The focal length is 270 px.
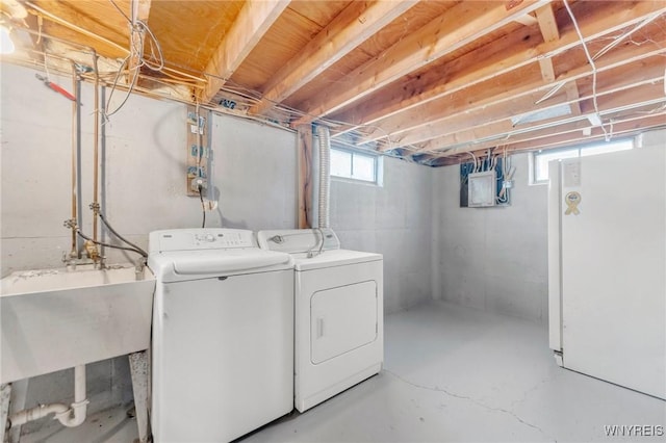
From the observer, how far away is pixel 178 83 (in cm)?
203

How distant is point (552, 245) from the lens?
2.31 metres

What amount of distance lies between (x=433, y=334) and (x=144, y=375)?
8.42 ft

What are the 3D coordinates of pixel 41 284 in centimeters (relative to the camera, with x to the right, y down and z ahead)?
(-139, 30, 129)

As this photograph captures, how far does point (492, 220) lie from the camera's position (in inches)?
143

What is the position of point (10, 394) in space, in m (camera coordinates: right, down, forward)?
(-1.47, 0.79, 1.24)

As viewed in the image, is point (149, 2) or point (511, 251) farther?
point (511, 251)

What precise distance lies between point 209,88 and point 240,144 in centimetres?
46

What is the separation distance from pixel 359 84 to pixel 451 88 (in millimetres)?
626

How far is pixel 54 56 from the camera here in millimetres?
1579

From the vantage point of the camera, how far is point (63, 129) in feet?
5.39

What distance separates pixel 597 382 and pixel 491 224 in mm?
2004

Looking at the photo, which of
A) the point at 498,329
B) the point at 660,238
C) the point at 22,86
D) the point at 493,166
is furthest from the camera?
the point at 493,166

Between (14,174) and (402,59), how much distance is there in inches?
90.6

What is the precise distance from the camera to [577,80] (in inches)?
76.3

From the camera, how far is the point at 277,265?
1.62 m

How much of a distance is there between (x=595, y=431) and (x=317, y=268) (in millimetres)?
1858

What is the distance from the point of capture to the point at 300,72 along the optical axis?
1.72 m

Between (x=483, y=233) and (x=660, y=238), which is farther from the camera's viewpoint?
(x=483, y=233)

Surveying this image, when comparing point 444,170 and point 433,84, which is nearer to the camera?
point 433,84

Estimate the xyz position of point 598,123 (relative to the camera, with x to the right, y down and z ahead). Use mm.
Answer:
(2309, -854, 2361)

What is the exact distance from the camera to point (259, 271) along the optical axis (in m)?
1.55

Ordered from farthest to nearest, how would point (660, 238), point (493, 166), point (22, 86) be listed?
point (493, 166)
point (660, 238)
point (22, 86)
